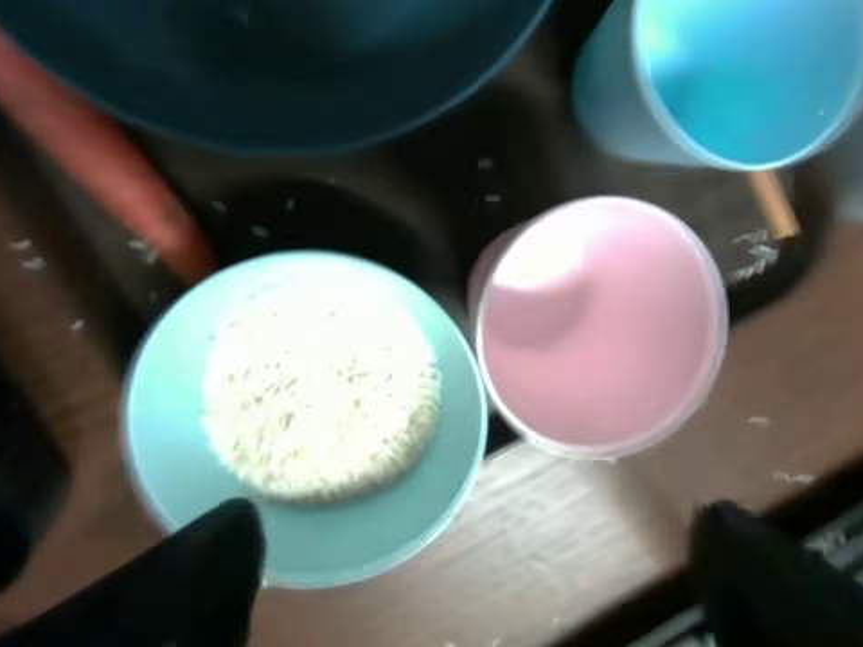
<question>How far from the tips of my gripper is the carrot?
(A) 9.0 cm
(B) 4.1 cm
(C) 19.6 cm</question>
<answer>(C) 19.6 cm</answer>
